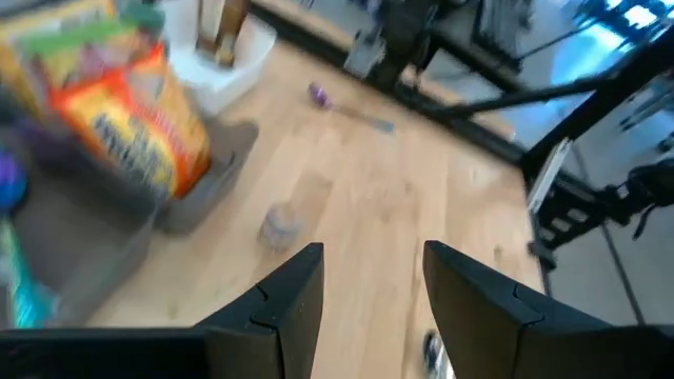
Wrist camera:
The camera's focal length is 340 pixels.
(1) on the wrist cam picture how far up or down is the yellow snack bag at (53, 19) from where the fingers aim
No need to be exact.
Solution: up: 10cm
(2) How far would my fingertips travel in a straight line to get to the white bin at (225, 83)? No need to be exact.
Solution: 40cm
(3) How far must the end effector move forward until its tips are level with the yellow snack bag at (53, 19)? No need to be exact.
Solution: 22cm
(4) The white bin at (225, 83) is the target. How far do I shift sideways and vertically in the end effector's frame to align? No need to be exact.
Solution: left: 16cm / up: 4cm
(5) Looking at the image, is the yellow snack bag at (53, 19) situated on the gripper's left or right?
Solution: left
